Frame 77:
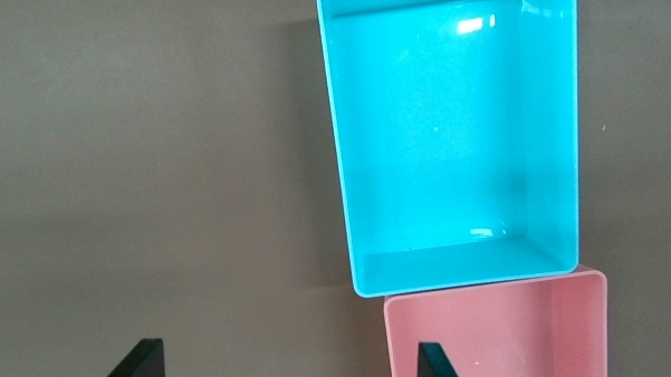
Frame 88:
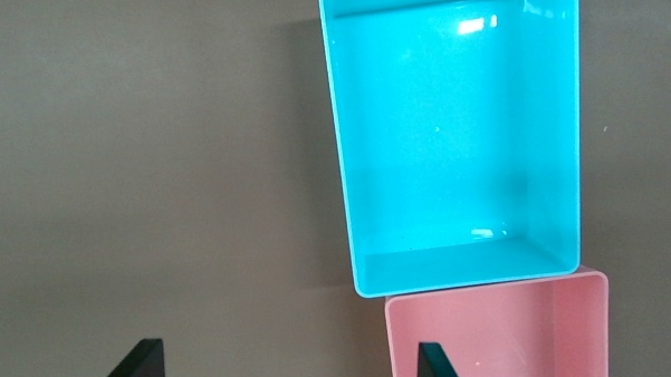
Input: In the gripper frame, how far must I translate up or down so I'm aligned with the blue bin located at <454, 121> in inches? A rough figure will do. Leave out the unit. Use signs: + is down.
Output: -4
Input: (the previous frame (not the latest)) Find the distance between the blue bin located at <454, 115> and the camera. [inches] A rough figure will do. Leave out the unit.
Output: 21
